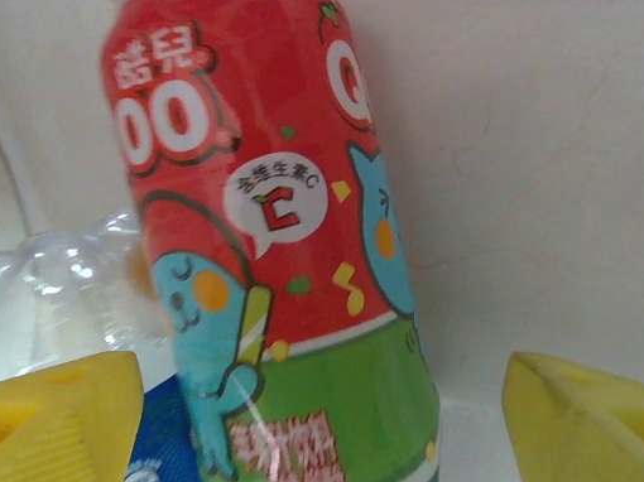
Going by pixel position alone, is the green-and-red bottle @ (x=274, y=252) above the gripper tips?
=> yes
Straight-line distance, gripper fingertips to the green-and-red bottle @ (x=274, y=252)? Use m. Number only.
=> 0.025
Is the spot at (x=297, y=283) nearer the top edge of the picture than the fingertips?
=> yes
